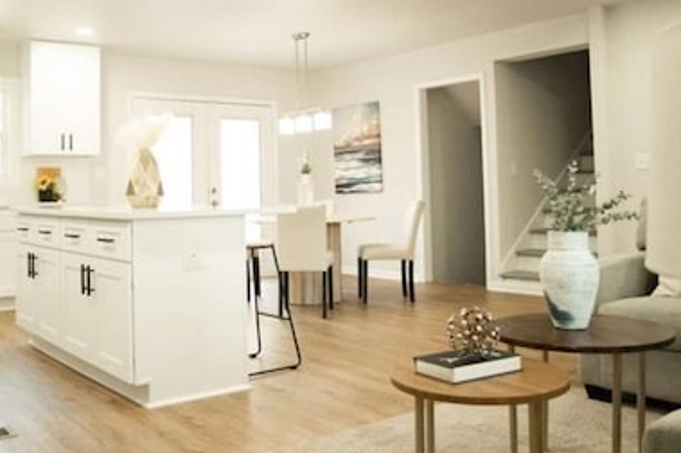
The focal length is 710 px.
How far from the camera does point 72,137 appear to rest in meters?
6.80

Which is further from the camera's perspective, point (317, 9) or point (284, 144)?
point (284, 144)

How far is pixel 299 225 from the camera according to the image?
18.7 feet

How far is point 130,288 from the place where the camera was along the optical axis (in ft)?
11.0

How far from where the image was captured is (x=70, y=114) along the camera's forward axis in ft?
22.2

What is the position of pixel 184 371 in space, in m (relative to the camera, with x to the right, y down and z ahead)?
(-0.78, 0.72, 3.55)

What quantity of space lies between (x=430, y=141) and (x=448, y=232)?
1.08 m

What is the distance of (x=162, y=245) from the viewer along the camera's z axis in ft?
11.3

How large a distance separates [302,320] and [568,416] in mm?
2683

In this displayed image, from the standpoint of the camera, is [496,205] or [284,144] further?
[284,144]

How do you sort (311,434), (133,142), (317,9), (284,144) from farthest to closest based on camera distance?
1. (284,144)
2. (317,9)
3. (133,142)
4. (311,434)

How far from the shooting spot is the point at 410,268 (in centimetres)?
676

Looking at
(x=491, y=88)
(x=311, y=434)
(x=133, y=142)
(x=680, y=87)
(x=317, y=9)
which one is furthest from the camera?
(x=491, y=88)

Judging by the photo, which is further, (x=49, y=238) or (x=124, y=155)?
(x=124, y=155)

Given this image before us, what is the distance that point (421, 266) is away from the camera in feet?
26.2

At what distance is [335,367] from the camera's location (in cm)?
423

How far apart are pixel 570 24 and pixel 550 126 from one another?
5.16ft

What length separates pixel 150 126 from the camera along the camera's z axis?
3862 mm

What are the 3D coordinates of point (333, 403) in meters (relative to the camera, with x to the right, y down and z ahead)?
(-0.04, 0.85, 3.52)

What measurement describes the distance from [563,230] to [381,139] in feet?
18.7

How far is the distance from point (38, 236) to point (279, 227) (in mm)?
1930

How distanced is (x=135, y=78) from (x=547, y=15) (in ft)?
13.8

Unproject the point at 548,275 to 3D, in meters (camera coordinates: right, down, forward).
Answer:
(0.73, 0.17, 2.62)
